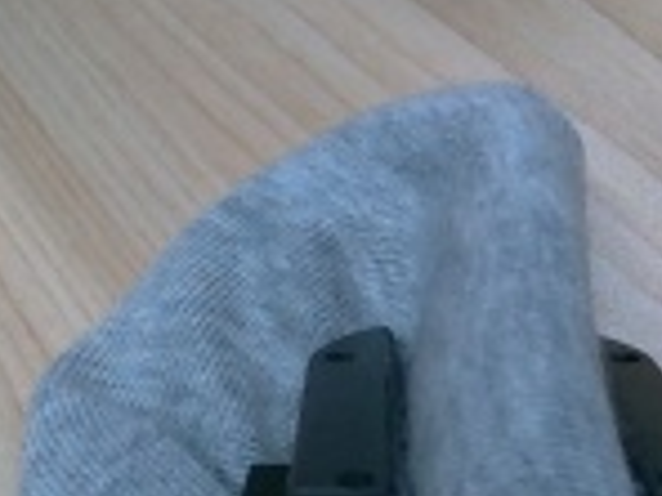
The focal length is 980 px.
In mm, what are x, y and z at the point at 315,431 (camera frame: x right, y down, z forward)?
(-1, 16, 82)

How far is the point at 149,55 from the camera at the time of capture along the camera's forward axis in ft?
0.509

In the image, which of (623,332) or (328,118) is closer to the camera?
(623,332)

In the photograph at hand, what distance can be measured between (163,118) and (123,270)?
2.6cm

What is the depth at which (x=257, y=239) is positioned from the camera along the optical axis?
11.2cm

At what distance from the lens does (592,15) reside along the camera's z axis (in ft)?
0.500

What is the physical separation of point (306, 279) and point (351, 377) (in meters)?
0.022

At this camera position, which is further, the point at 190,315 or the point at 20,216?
the point at 20,216

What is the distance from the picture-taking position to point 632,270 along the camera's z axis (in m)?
0.129

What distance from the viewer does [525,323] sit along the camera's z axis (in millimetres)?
84

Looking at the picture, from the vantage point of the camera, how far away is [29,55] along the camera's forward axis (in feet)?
0.515

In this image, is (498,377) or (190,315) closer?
(498,377)

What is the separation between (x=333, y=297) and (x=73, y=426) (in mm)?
31

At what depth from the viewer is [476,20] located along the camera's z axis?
15.4 centimetres

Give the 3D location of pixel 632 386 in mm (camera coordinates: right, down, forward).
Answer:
(28, 13, 87)

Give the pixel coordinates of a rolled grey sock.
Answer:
(436,346)

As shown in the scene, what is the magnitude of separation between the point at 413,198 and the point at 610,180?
0.130ft

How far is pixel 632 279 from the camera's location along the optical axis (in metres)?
0.128
